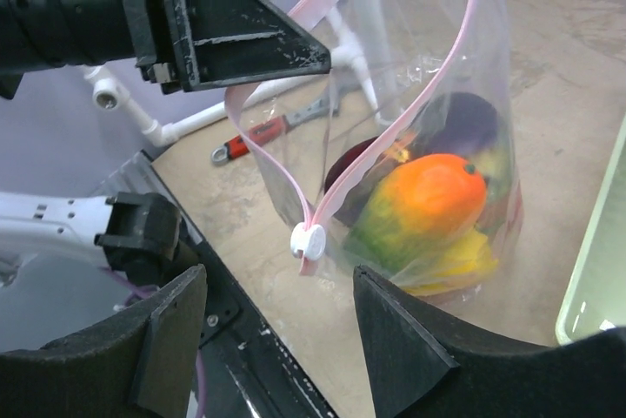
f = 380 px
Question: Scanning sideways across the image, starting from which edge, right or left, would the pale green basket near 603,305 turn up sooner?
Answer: right

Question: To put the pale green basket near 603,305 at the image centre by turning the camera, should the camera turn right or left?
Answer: right

